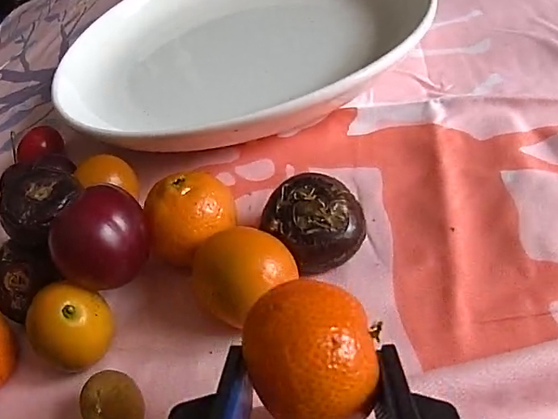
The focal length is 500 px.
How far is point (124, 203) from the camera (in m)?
0.173
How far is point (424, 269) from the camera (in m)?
0.187
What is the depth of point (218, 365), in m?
0.177
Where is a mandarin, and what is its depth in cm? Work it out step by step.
Pixel: (312, 355)
Edge pixels: (250, 378), (374, 337)
Size in the image = sqrt((374 - 250)^2 + (378 - 337)^2) = 131 px
True size: about 2.9 cm
Distance = focal length * true size / size in the image = 500 * 2.9 / 131 = 11.1 cm
